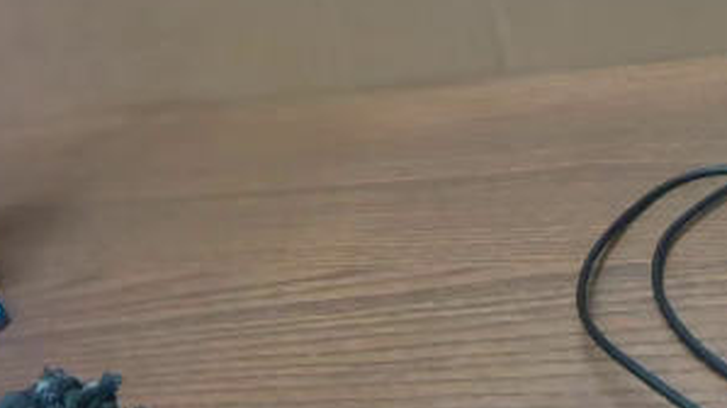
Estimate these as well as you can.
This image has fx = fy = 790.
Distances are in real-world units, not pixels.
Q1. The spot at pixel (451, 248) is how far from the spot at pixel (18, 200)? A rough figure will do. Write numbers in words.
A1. Forty centimetres.

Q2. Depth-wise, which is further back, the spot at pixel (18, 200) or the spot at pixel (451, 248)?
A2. The spot at pixel (18, 200).

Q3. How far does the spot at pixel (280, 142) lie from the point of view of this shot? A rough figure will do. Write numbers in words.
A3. Sixty-four centimetres.

